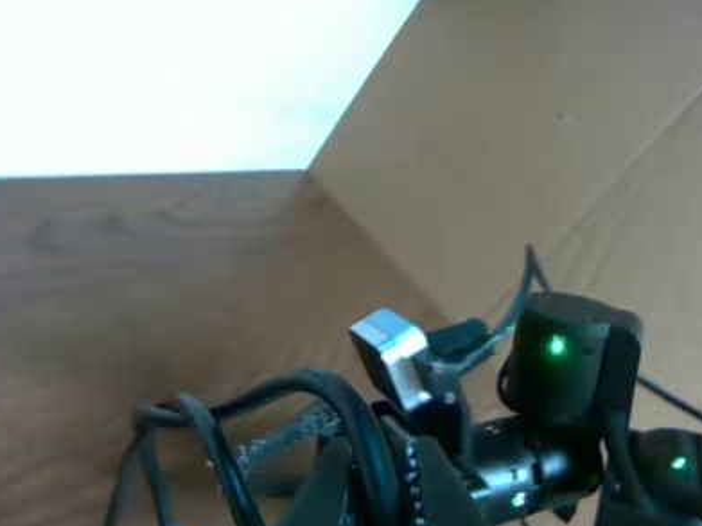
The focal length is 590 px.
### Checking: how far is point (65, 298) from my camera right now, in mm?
Roughly 545 millimeters.

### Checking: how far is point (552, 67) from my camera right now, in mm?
Roughly 819 millimeters.

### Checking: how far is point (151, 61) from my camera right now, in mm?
Roughly 633 millimeters.

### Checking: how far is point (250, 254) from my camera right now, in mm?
Roughly 775 millimeters.

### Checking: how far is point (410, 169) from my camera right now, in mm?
Roughly 965 millimeters.

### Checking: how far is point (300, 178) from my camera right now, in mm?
Roughly 1040 millimeters.

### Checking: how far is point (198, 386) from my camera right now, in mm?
Roughly 560 millimeters.

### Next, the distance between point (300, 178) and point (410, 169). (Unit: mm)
Roughly 201 millimeters.

